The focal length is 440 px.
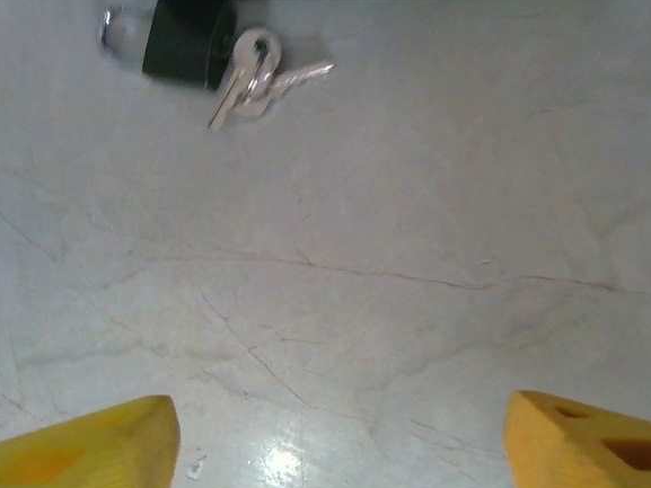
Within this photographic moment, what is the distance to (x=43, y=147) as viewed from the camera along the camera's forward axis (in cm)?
19.3

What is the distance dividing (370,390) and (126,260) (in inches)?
4.31

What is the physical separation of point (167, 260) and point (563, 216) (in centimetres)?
14.3

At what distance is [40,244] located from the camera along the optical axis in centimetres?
19.3

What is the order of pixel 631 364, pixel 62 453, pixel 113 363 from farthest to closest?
pixel 113 363
pixel 631 364
pixel 62 453

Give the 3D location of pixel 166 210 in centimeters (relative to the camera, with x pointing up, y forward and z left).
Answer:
(1.3, 17.6, 6.3)

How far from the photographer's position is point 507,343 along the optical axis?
5.53 inches

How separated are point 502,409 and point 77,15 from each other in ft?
0.743

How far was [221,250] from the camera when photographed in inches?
6.65

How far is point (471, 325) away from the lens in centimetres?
14.4

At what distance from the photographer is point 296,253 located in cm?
16.1

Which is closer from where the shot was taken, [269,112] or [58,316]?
[269,112]

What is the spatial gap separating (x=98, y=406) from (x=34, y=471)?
125 mm

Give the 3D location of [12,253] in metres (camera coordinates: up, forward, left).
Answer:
(-0.004, 0.197, 0.139)

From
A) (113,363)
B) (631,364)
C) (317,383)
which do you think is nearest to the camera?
(631,364)

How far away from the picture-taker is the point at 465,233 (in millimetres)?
145

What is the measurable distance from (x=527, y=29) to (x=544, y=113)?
0.028m

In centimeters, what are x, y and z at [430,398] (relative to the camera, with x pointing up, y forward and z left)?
(-5.2, 14.7, -3.5)

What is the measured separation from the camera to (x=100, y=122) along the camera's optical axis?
7.29 inches

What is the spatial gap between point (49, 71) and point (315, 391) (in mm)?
176

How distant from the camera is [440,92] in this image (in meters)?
0.148

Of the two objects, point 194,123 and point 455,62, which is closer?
point 455,62

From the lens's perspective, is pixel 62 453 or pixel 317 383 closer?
pixel 62 453
